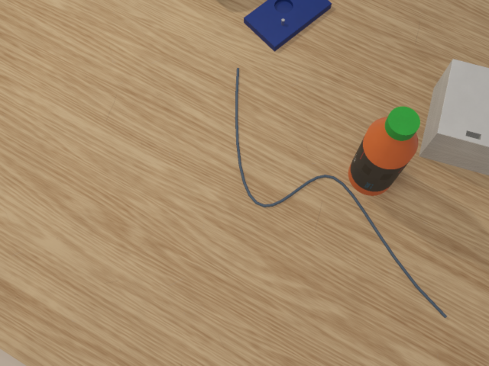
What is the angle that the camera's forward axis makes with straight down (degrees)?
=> 20
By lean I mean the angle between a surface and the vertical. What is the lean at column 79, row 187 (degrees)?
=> 90
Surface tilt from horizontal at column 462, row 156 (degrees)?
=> 90
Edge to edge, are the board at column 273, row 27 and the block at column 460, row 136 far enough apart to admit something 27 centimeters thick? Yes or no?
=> No.
